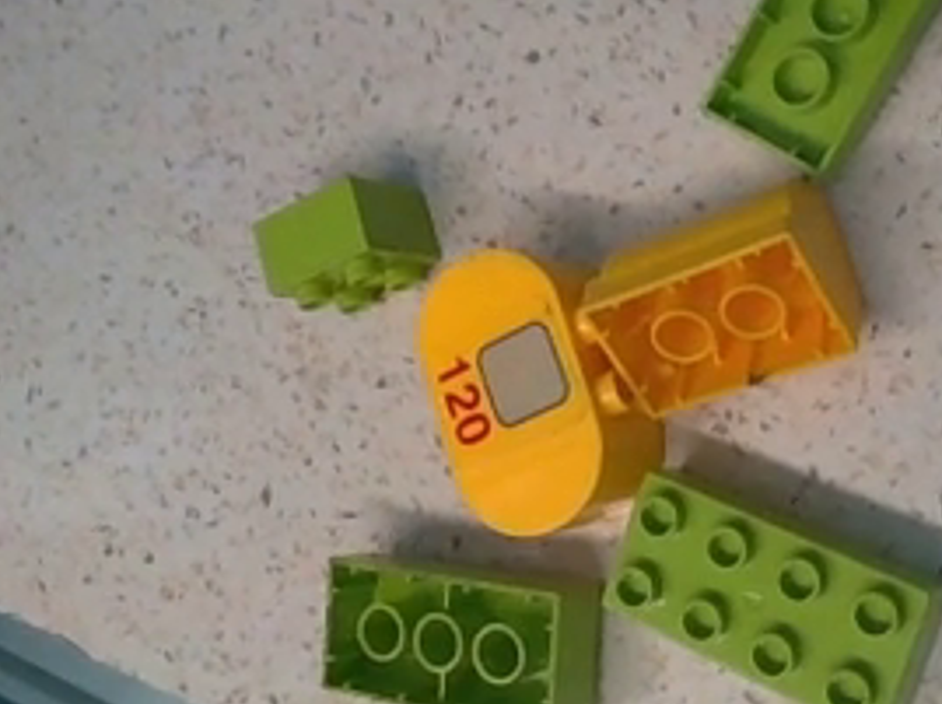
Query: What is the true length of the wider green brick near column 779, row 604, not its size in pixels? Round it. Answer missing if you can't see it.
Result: Approximately 0.06 metres.
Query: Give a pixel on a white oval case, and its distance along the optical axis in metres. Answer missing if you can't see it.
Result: missing
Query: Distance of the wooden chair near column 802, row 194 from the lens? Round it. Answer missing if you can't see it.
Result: missing
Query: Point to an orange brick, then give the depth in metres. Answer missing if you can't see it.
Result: column 723, row 313, 0.28 metres
